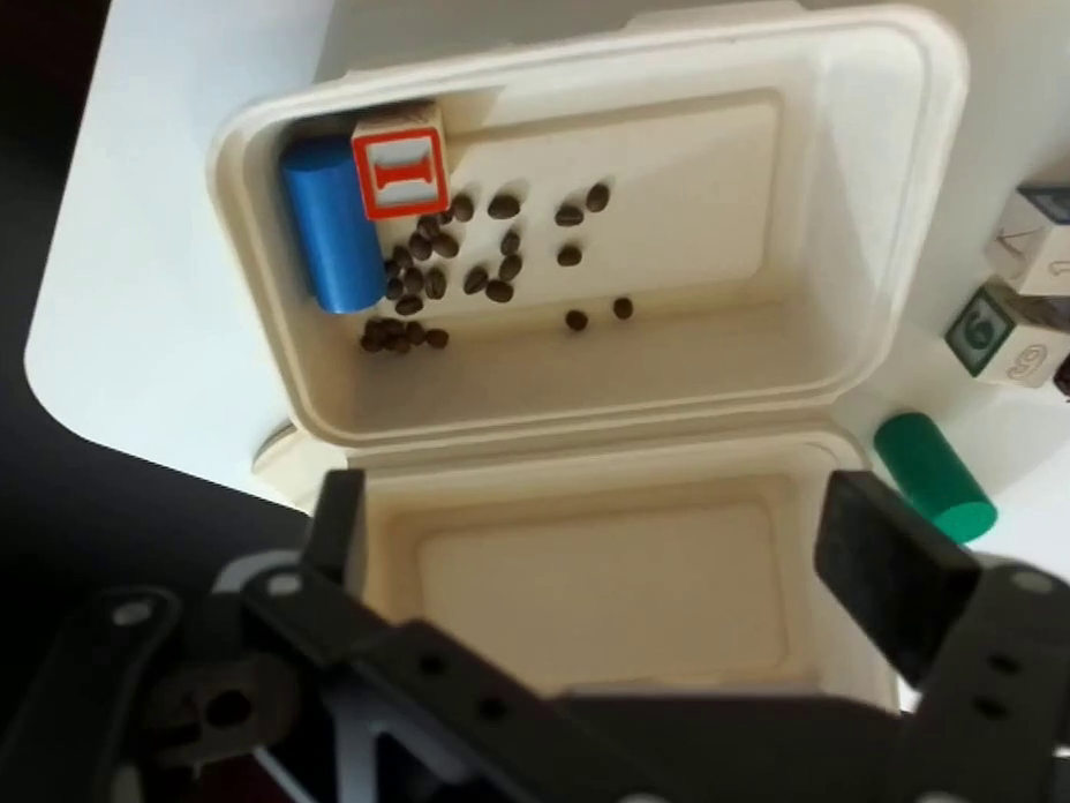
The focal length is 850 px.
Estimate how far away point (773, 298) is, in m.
0.356
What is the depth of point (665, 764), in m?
0.084
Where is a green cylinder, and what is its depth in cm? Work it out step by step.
Position in the image: (933, 474)
Opposite edges: (889, 417), (977, 539)
Apparent size = √((977 − 889)² + (539 − 417)²) = 150 px
True size ≈ 6.6 cm
Distance from the camera = focal length × true size / apparent size = 850 × 6.6 / 150 = 37.4 cm
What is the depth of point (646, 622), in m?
0.382
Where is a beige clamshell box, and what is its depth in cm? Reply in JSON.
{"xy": [679, 392], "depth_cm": 34.8}
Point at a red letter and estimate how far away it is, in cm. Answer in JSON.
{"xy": [400, 160], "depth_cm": 28.7}
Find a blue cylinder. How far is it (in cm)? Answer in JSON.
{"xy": [334, 230], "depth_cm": 30.7}
